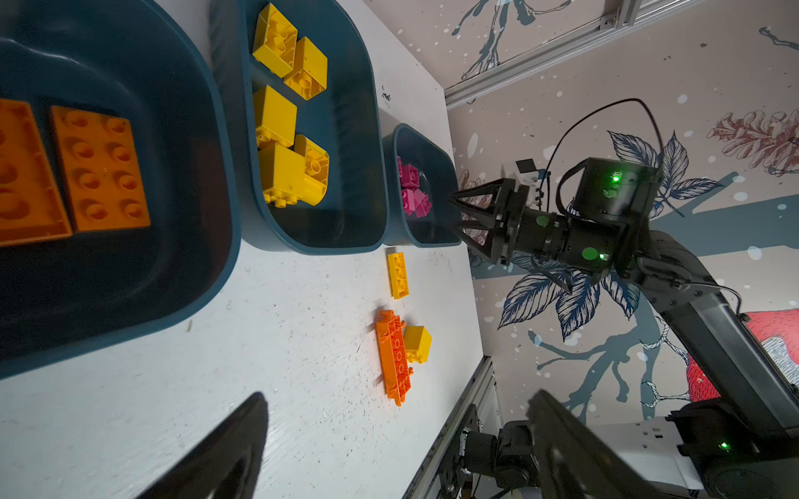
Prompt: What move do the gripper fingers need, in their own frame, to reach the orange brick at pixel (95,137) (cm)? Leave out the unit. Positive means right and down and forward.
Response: [-17, -7, 11]

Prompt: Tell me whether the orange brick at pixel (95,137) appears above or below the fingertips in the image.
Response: above

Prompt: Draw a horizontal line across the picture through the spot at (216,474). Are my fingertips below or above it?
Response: above

